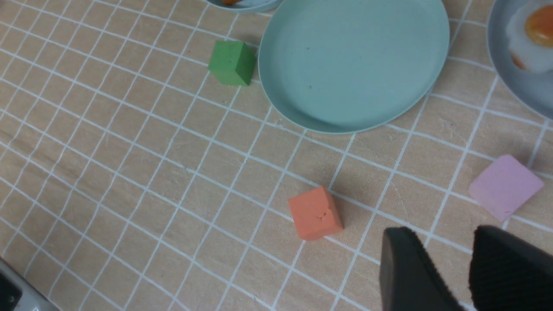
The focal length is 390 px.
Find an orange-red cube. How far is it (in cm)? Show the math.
Pixel: (316, 216)
Edge pixels: (307, 191), (322, 236)
Size in the image = sqrt((322 - 307)^2 + (236 - 191)^2) = 47 px
Actual size: about 4.0 cm
Depth = focal length * actual size / size in the image = 390 * 4.0 / 47 = 33.2 cm
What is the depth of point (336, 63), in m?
0.402
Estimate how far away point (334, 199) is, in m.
0.364
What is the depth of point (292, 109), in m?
0.401
